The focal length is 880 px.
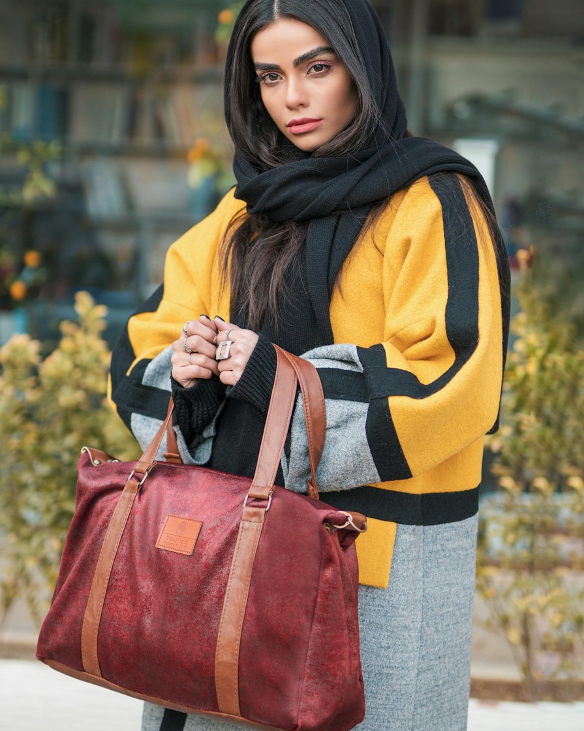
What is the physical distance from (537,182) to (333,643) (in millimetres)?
2953

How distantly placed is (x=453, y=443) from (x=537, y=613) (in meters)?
2.12

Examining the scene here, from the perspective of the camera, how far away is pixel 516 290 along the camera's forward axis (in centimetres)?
318

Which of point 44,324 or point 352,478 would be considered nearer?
point 352,478

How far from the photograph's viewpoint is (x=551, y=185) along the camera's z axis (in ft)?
12.1

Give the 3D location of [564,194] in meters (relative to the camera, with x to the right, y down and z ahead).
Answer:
(1.12, -0.70, 3.62)

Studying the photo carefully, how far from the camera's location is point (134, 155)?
13.7 ft

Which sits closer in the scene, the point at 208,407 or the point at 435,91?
the point at 208,407

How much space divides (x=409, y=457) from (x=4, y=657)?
2.69 metres

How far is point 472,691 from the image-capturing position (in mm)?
3209

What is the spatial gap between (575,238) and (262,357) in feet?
7.88

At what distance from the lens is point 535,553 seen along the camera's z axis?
311 centimetres

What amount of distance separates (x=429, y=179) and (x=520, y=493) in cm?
196

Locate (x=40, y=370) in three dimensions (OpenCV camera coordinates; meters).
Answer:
(-0.94, 0.02, 3.28)

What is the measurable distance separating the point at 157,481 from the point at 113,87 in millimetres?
3211

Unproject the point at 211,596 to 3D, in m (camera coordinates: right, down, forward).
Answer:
(-0.11, 0.32, 1.23)

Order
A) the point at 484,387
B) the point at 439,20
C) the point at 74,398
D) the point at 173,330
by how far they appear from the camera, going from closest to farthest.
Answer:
the point at 484,387
the point at 173,330
the point at 74,398
the point at 439,20

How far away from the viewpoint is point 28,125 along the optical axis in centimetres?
419

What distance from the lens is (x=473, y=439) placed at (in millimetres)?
1300

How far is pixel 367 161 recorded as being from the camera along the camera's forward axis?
1.43 m

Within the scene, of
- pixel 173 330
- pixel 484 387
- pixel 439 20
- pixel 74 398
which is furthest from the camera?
pixel 439 20

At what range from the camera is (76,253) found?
4227 millimetres

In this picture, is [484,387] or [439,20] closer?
[484,387]
